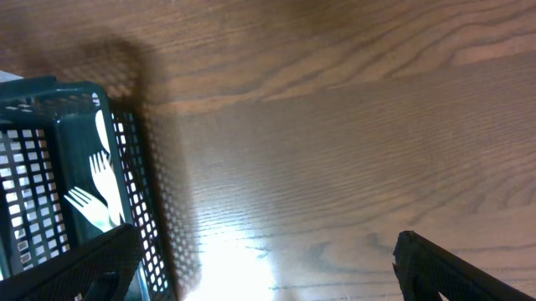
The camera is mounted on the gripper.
I need to line up with the black basket at pixel (48, 139). How far sideways? (Unit: cm) left: 25.0
Check: the white plastic fork at pixel (85, 201) lies to the left of the end effector? yes
Compute the distance along the gripper's forward axis from the finger tips to the white plastic fork at pixel (85, 201). (Unit: cm) Digits only. 18.5
